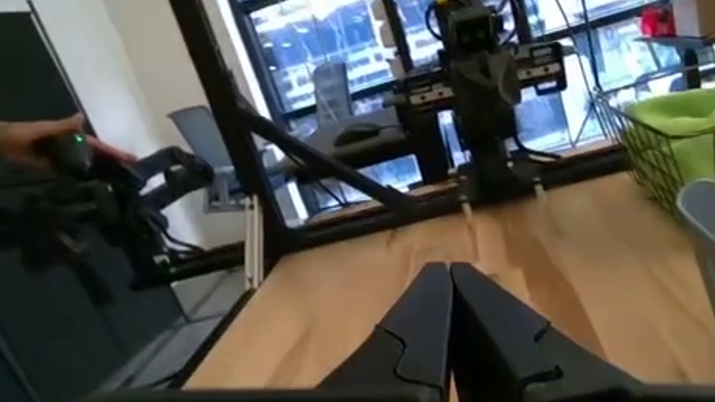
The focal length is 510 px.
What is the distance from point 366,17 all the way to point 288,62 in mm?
672

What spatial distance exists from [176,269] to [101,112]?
249.8 centimetres

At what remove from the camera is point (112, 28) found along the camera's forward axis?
130.30 inches

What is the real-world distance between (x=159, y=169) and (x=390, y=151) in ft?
1.706

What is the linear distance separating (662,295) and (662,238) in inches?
4.41

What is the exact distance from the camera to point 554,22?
335.4 cm

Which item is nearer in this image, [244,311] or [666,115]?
[666,115]

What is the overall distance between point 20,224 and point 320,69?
274.5 cm

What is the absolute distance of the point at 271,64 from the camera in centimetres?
385.5

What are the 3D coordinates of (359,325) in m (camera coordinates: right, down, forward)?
(0.004, 0.130, 0.533)

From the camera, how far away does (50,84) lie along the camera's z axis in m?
2.610

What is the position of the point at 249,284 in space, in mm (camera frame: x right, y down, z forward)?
(-154, 121, 750)

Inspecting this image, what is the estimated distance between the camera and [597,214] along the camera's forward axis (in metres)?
0.591

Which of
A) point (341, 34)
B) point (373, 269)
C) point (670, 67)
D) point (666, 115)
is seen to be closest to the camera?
point (666, 115)

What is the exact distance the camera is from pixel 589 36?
10.864ft

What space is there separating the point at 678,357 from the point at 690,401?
1.224 feet

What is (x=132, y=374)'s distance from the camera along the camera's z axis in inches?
107.51

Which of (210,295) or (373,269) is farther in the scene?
(210,295)

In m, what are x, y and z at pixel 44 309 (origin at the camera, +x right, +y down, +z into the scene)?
(-1.371, 0.479, 2.361)

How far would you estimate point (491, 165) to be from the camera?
73.1cm

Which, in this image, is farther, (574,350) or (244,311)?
(244,311)

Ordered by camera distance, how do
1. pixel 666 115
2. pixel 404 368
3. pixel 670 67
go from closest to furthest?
pixel 404 368 < pixel 666 115 < pixel 670 67

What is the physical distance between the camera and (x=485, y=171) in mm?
735
